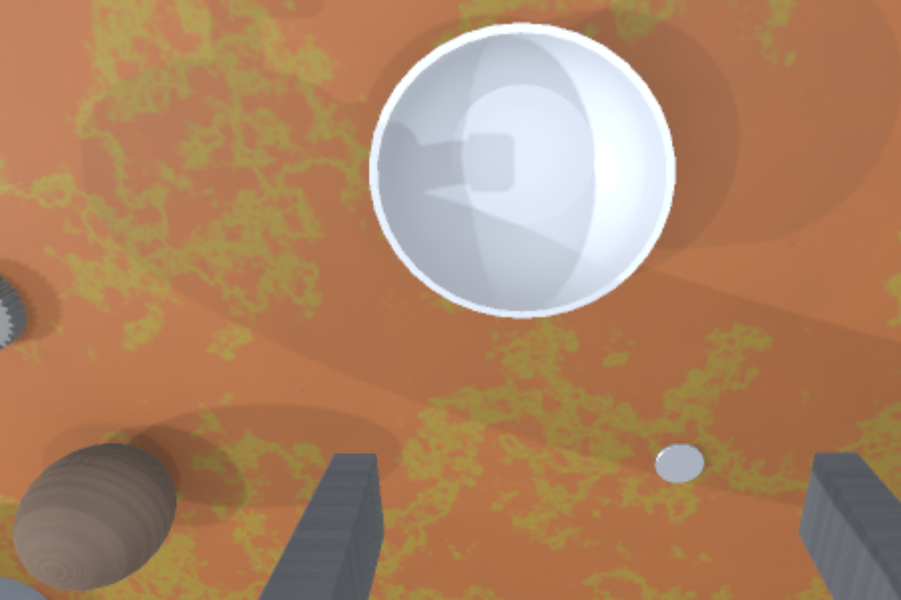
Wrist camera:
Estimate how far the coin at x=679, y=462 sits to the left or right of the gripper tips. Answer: 7.5 centimeters right.
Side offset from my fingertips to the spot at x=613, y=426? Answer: 4.0 centimeters right.
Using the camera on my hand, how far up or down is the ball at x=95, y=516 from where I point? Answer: 15.5 centimeters down.
